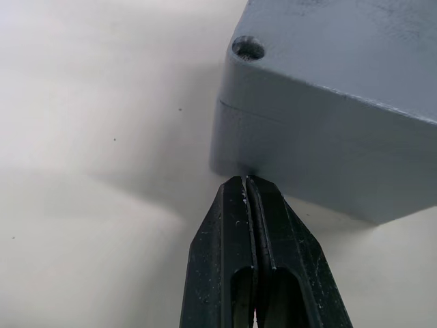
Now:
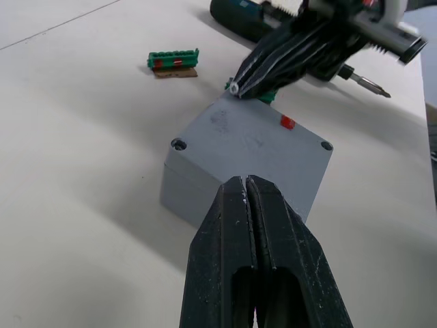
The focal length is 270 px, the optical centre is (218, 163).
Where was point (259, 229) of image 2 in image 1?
on the gripper
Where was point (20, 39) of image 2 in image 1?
out of view
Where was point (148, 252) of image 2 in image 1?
hidden
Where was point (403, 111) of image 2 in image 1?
out of view
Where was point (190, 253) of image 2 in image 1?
on the gripper
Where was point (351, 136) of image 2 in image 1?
out of view
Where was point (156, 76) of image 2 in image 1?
out of view
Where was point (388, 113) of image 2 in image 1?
out of view
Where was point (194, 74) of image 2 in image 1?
out of view
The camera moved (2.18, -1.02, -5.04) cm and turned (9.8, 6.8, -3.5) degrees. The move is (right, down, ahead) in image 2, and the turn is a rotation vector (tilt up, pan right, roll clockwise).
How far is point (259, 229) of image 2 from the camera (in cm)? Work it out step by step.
Match in image 1: it moves with the camera, so can't triangulate
Estimated depth ~ 6.6 cm
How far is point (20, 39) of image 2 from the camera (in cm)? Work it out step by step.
Match in image 1: out of view, so can't triangulate
Estimated depth ~ 23.1 cm
